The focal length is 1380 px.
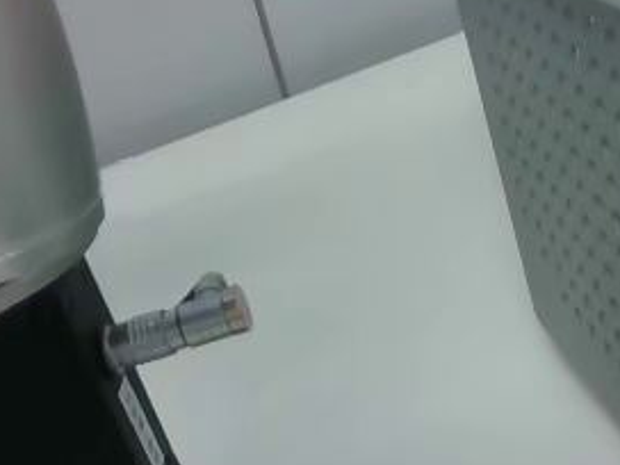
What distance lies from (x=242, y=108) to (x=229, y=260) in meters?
0.158

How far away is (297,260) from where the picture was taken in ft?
1.766

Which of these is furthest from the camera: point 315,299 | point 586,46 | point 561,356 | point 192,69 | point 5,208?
point 192,69

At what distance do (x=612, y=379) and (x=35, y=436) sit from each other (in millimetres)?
195

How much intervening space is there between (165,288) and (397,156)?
0.386ft

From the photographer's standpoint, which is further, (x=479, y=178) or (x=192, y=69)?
(x=192, y=69)

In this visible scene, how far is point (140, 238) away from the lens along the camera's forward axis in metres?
0.593

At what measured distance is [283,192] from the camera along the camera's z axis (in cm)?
59.2

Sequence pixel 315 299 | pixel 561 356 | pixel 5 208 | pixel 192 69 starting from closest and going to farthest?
pixel 5 208 → pixel 561 356 → pixel 315 299 → pixel 192 69

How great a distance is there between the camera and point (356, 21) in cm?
69.1

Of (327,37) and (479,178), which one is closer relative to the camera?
(479,178)

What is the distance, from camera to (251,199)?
23.46 inches

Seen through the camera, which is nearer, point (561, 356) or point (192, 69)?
point (561, 356)

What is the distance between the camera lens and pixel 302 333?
492 millimetres

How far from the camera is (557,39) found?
12.72 inches

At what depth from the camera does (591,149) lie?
0.329 meters

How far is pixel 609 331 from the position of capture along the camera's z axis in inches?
14.44

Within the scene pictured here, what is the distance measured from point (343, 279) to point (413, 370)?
0.072 m

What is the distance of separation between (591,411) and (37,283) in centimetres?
23.5

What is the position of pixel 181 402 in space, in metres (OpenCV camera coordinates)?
(-0.045, 0.059, 0.476)

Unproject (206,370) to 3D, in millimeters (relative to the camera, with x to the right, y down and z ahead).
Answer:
(-37, 49, 489)

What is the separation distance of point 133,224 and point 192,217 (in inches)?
1.13

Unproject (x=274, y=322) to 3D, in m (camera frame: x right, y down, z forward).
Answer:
(-0.013, 0.033, 0.505)
